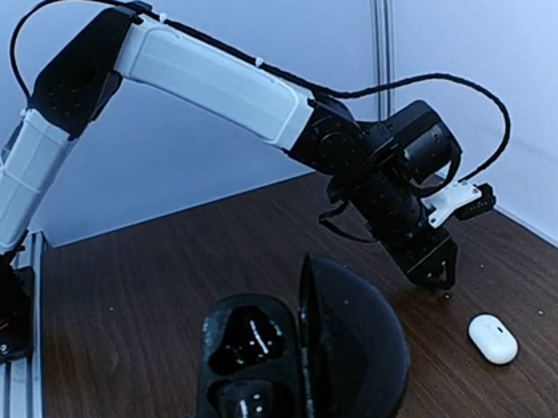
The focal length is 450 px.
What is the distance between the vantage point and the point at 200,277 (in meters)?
0.61

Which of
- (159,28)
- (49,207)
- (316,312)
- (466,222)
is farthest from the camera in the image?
(49,207)

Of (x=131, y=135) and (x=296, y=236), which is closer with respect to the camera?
(x=296, y=236)

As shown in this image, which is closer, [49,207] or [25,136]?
[25,136]

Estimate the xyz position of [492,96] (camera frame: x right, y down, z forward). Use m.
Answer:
(0.340, -0.175, 0.649)

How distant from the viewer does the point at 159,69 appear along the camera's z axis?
0.37 m

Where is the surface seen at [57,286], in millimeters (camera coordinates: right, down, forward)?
(-321, 116, 600)

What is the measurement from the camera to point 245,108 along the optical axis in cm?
39.4

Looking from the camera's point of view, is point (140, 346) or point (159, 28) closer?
point (159, 28)

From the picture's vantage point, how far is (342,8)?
80.9 cm

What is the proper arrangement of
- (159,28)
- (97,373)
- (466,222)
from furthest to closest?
(466,222) → (97,373) → (159,28)

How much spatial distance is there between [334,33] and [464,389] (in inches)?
26.35

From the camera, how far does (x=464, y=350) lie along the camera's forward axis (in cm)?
45.2

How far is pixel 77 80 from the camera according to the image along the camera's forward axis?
35.9 centimetres

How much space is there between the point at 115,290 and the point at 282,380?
560mm

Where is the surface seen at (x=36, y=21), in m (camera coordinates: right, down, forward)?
(-0.371, -0.291, 0.587)

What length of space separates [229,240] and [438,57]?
0.49 m

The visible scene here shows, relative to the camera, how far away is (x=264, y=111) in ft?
1.30

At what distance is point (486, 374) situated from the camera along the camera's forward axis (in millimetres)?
419

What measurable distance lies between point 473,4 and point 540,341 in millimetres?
512

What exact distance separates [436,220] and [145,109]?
0.50m

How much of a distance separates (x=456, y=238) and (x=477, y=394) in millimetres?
278

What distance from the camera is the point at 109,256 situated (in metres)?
0.66
